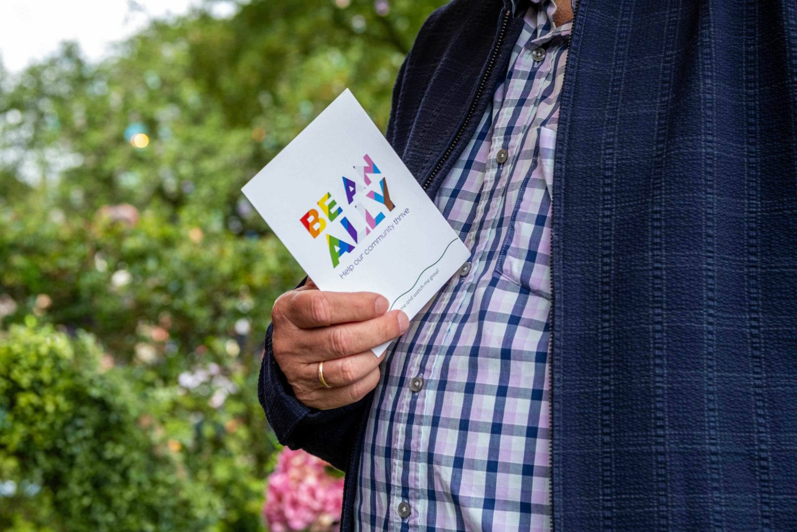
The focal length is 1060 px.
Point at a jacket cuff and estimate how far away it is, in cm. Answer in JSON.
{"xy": [288, 402], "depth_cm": 83.4}
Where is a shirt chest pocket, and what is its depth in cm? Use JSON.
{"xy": [531, 223], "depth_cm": 75.3}
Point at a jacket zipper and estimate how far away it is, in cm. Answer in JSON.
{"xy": [472, 102], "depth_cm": 84.6}
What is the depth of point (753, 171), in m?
0.68
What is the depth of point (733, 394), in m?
0.66
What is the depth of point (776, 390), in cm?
64.9
